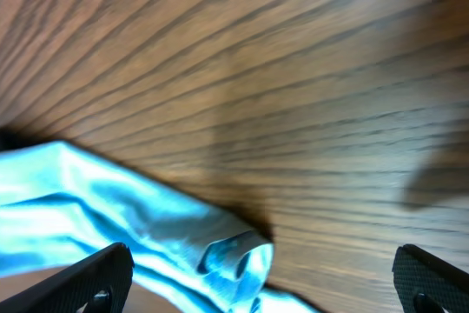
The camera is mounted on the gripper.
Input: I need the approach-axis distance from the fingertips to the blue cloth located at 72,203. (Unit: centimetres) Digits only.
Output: 9.7
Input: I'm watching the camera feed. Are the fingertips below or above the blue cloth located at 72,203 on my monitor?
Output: below
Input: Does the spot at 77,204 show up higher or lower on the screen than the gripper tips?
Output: higher
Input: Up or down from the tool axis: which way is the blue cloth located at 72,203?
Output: down
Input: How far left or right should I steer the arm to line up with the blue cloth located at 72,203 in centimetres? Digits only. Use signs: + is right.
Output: -13.9
